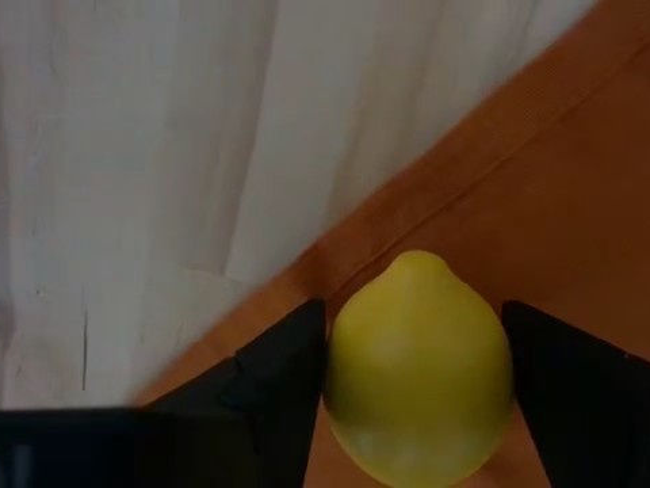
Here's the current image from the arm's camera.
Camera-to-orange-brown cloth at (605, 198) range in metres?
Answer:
roughly 0.102 m
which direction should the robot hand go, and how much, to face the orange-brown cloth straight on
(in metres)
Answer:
right 0.044 m and up 0.031 m
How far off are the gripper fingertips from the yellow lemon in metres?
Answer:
roughly 0.026 m
